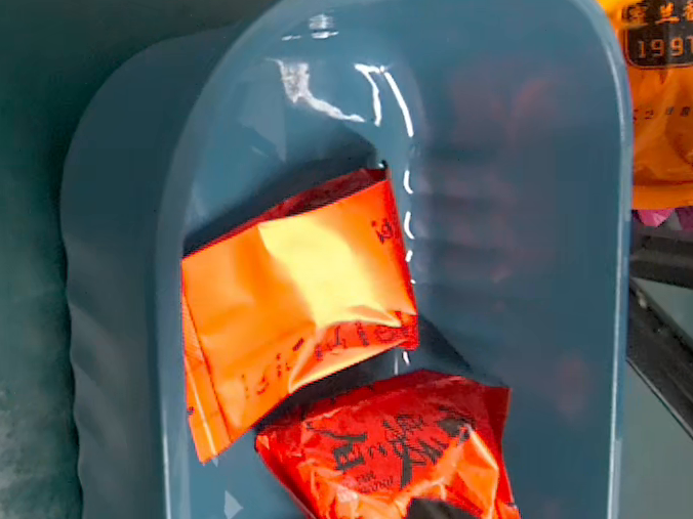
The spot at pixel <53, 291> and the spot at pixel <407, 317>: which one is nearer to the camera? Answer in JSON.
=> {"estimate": "spot at pixel <53, 291>"}
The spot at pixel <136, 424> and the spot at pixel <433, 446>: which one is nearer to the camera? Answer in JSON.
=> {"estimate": "spot at pixel <136, 424>"}
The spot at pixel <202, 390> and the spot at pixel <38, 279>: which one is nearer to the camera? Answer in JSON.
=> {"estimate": "spot at pixel <38, 279>"}
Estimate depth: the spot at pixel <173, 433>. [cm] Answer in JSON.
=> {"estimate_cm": 12.3}
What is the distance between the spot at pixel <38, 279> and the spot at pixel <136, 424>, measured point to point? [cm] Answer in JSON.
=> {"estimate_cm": 5.6}
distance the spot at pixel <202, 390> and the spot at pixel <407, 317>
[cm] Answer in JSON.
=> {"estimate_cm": 6.9}
